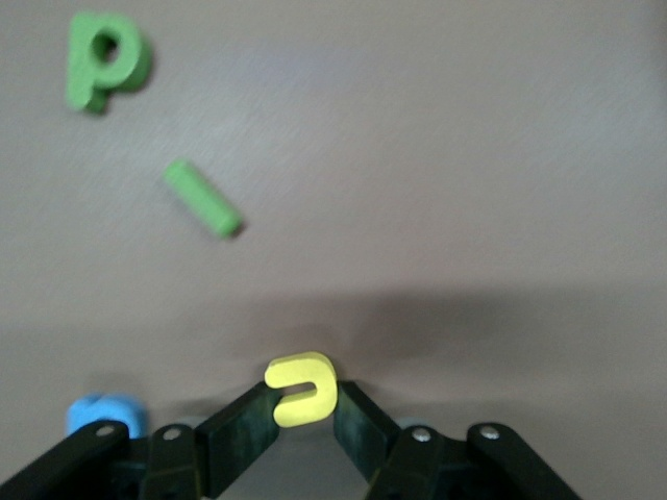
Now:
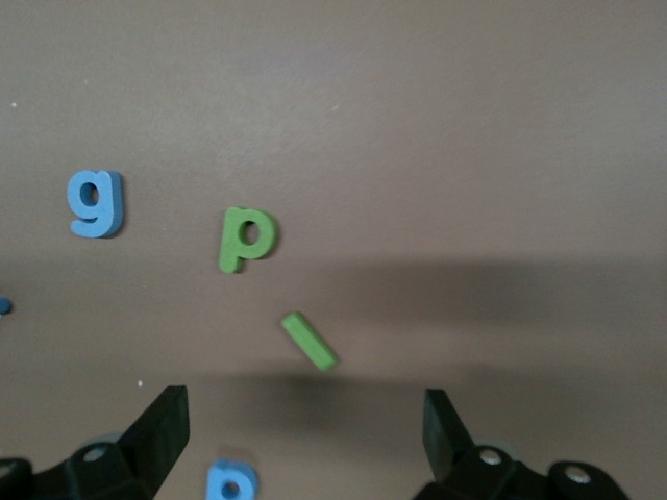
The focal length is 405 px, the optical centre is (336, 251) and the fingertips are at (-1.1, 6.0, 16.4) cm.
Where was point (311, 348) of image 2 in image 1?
[202, 203]
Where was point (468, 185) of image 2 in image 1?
out of view
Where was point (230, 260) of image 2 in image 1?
[82, 89]
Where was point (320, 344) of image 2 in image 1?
[216, 199]
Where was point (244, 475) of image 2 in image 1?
[120, 407]
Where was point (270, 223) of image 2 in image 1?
[136, 33]
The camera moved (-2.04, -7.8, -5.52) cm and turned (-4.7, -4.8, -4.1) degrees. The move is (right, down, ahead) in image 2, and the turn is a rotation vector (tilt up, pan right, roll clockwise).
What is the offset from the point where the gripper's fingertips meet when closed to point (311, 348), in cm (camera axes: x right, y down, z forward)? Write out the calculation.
In image 1: (202, 203)
Lens distortion: small
With the camera's turn undone = (202, 203) rotated by (4.7, 4.8, 4.1) degrees = (242, 162)
Disparity in y = 162 − 348 = -186 px
Pixels from centre = 162 − 251 = -89 px
Depth = (focal length × move down − pixels from centre × move ahead) / disparity = (405 × (-7.8) − (-89) × (-5.52)) / (-186) = (-3159 − 491.28) / (-186) = -3650.28 / (-186) = 19.6 cm
Right of the camera = (x − centre x) × depth / focal length = (311 − 336) × 19.6 / 405 = -1.2 cm
Down from the camera = (y − centre y) × depth / focal length = (348 − 251) × 19.6 / 405 = 4.7 cm
Offset = (right, down, depth) − fingertips = (-1.2, 4.7, 19.6) − (-1.1, 6.0, 16.4) = (-0.1, -1.3, 3.2) cm
If I closed now, would that point be between the fingertips? no
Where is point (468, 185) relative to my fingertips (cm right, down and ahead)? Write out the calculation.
In image 1: out of view, so can't triangulate
Estimated depth ≈ 18.9 cm
Right of the camera = (x − centre x) × depth / focal length = (468 − 336) × 18.9 / 405 = 6.2 cm
Down from the camera = (y − centre y) × depth / focal length = (185 − 251) × 18.9 / 405 = -3.1 cm
Offset = (right, down, depth) − fingertips = (6.2, -3.1, 18.9) − (-1.1, 6.0, 16.4) = (7.3, -9.1, 2.5) cm
If I closed now, would that point be between the fingertips? no
